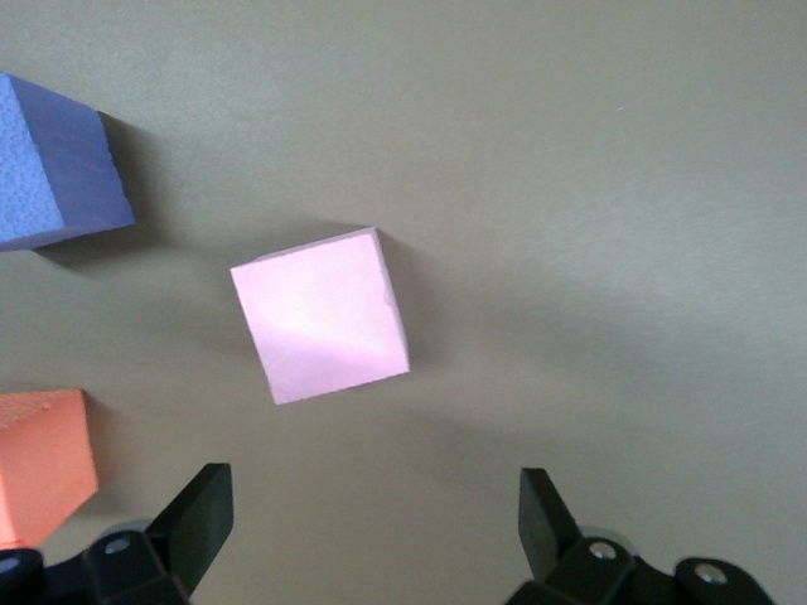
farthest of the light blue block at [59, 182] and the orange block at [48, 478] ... orange block
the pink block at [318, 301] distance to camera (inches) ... 8
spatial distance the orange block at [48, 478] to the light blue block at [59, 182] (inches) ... 6
